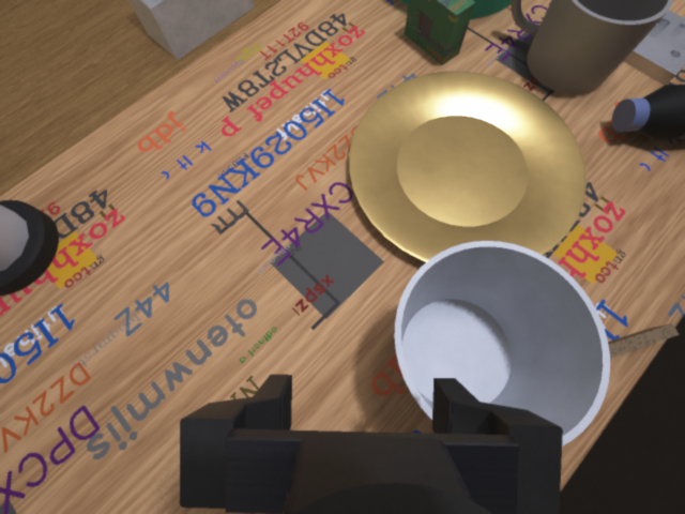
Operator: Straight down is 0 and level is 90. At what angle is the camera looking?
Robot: 20 degrees
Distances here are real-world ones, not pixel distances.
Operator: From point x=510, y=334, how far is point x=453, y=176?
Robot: 16 centimetres
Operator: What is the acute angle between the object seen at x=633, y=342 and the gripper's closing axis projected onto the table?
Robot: 18 degrees
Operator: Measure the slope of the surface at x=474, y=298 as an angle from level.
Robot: 81 degrees
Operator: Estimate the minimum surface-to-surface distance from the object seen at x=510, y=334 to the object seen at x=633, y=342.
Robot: 5 centimetres
